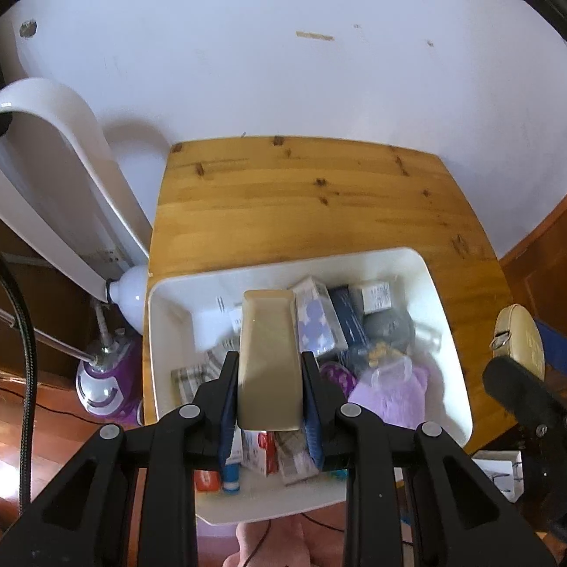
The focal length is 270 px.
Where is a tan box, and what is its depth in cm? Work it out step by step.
Position in the image: (268, 362)
Edge pixels: (239, 360), (300, 360)
Apparent span = 300 − 239 = 61 px
Actual span ≈ 2.3 cm
Depth = focal length × actual span / apparent span = 270 × 2.3 / 61 = 10.2 cm
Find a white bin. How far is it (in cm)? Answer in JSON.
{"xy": [449, 349], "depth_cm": 24.3}
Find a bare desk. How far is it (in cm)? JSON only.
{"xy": [311, 205], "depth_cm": 40.6}
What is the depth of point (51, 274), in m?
0.622
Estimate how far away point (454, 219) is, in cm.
41.8
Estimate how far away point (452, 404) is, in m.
0.233
